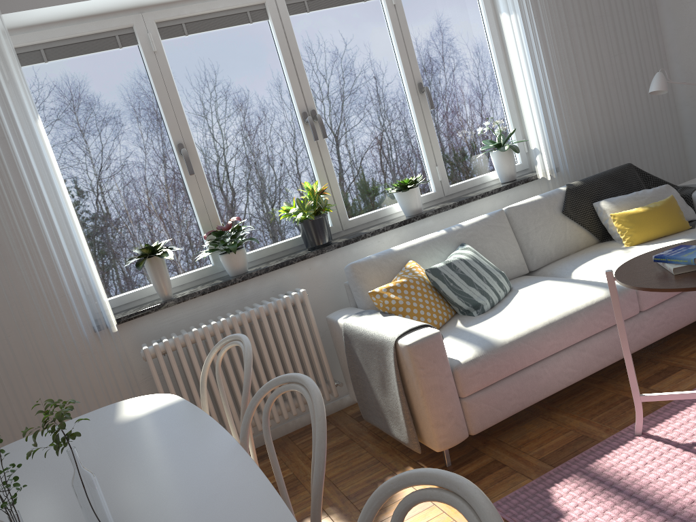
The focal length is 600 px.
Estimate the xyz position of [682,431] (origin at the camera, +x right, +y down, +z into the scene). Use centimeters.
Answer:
(128, 61, 230)

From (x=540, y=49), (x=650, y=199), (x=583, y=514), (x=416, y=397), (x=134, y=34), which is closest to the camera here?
(x=583, y=514)

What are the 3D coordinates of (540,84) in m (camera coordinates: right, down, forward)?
(1.24, -1.20, 3.87)

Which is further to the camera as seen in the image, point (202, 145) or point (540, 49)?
point (540, 49)

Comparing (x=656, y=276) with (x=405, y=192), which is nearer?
(x=656, y=276)

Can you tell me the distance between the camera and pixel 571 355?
8.88 feet

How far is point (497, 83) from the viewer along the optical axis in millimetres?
4140

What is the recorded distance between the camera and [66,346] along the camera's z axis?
288cm

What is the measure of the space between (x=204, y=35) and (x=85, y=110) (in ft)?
2.54

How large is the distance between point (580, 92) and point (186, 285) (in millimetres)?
2826

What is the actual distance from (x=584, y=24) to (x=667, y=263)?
2493mm

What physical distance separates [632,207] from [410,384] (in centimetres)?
195

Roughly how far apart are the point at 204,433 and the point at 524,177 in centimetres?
309

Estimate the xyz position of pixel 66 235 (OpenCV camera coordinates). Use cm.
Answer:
(-134, -17, 286)

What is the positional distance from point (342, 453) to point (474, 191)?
6.59ft

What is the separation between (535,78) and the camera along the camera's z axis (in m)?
3.88

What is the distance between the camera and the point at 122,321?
3022mm

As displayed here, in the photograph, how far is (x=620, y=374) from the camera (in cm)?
294

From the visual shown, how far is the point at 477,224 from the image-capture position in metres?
3.44

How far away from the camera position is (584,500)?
208 centimetres

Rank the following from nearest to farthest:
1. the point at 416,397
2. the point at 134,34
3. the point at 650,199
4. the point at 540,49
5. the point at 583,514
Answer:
the point at 583,514 → the point at 416,397 → the point at 134,34 → the point at 650,199 → the point at 540,49

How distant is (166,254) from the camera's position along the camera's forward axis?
10.1ft
